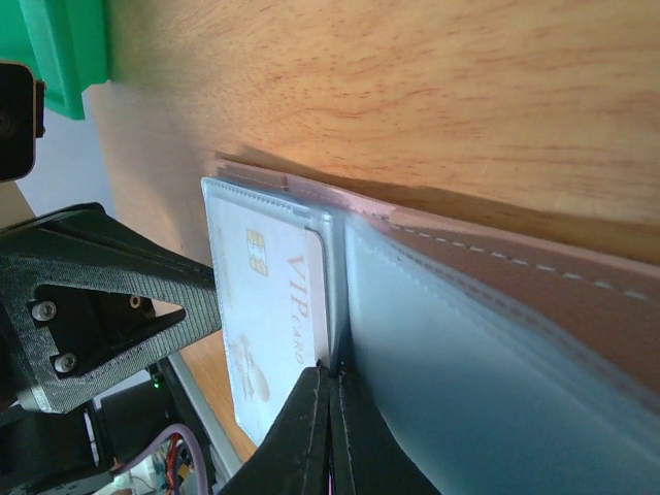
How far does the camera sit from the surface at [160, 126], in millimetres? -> 209 millimetres.
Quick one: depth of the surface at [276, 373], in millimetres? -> 110 millimetres.
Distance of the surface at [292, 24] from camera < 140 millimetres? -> Yes.
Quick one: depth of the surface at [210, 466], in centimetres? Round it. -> 32 centimetres.
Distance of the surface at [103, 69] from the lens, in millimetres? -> 302 millimetres.
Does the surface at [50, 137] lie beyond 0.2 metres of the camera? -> Yes.
